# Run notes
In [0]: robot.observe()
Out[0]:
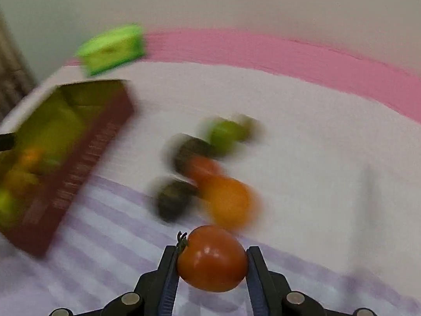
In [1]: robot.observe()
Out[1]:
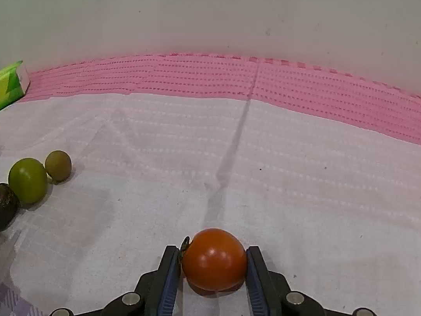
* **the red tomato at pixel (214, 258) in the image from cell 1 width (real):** 30 mm
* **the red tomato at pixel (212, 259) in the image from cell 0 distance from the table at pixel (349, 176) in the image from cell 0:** 175 mm
